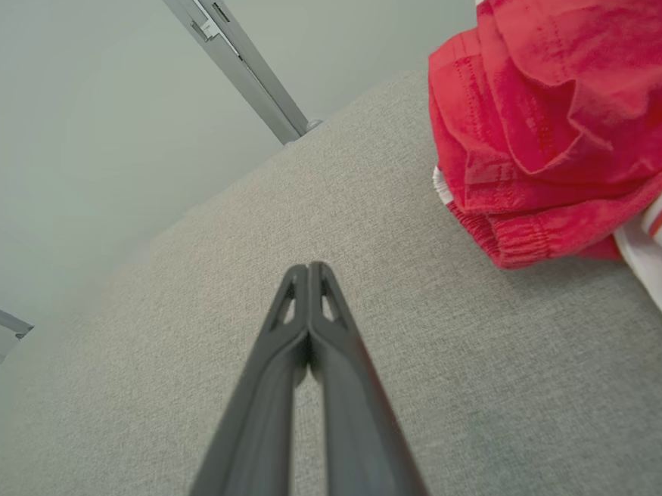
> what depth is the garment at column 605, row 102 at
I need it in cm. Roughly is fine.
about 13cm
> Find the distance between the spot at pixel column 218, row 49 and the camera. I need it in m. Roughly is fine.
about 0.60m
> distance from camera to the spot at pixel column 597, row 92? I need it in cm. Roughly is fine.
about 13cm
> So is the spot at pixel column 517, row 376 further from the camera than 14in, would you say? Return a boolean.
false
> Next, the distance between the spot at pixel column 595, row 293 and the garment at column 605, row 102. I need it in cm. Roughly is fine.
about 7cm
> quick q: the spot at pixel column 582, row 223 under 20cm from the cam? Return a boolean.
true
